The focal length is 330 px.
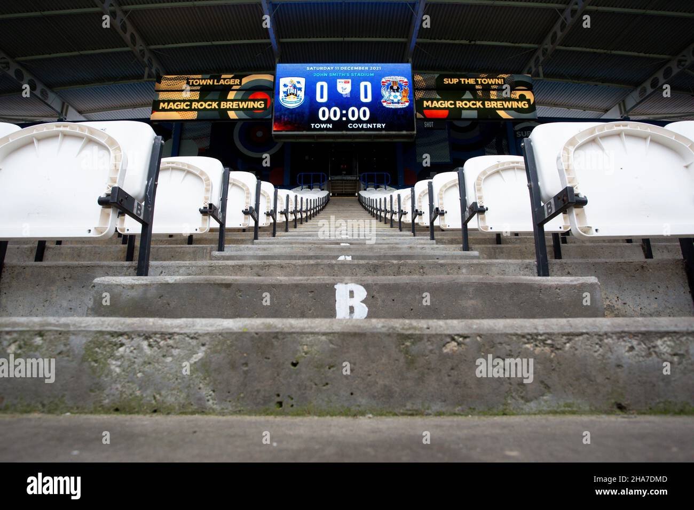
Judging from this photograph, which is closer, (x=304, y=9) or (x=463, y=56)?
(x=304, y=9)

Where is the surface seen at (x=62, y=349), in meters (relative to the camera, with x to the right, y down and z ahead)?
(-0.79, 0.26, 0.93)

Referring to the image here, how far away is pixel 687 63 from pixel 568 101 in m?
3.64

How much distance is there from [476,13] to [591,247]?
34.2 ft

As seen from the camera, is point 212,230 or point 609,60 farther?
point 609,60

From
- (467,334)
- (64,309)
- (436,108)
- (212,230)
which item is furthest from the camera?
(436,108)

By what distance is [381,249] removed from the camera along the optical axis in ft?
8.95

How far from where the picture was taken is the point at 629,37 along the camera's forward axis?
10172mm

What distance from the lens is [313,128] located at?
841 centimetres

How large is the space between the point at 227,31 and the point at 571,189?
12260 millimetres

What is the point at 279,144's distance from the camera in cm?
1552

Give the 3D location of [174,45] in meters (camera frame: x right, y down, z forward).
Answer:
(-5.70, -6.94, 10.99)

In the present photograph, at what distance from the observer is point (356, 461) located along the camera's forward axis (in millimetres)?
656

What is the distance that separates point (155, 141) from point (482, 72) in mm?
13840

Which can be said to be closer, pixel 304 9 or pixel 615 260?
pixel 615 260

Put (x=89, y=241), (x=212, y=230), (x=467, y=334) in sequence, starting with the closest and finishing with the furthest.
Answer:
(x=467, y=334), (x=89, y=241), (x=212, y=230)

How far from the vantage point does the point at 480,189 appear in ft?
7.68

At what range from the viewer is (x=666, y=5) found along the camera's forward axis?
351 inches

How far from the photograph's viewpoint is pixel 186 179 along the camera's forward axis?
8.00 feet

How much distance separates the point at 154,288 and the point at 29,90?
14901 millimetres

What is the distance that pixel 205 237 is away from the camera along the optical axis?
10.8ft

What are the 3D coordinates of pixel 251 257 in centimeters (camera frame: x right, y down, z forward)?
(-69, 2, 240)

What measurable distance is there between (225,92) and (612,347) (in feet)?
36.3
